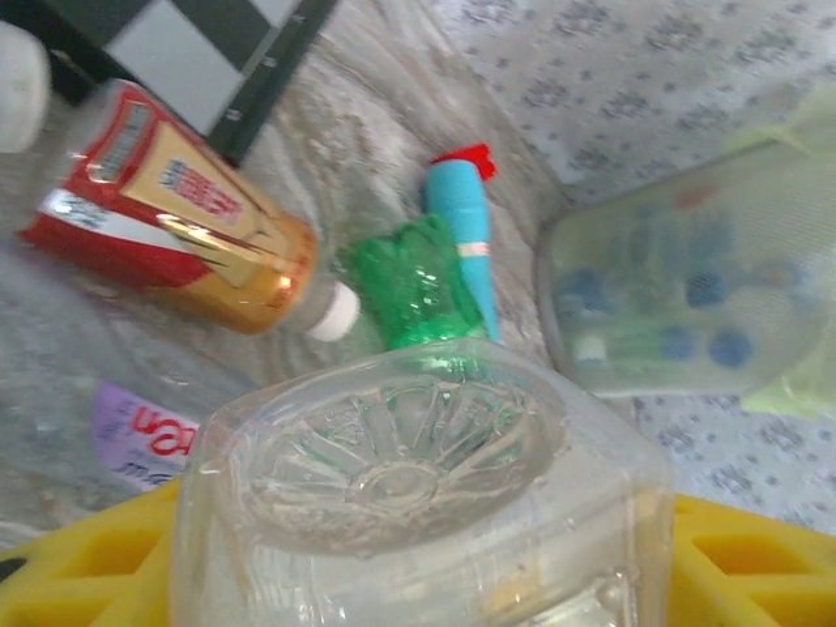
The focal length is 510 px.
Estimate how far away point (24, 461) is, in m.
0.172
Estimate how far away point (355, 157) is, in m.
0.336
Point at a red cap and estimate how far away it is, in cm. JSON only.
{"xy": [483, 149], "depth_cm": 43.2}
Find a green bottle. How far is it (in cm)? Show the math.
Position in the image: (405, 273)
Edges: (367, 308), (462, 274)
Apparent size = √((462 − 367)² + (308 − 274)²) = 101 px
Actual size ≈ 6.1 cm
Distance from the camera = focal length × actual size ÷ apparent size = 510 × 6.1 ÷ 101 = 30.8 cm
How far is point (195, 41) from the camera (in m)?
0.207
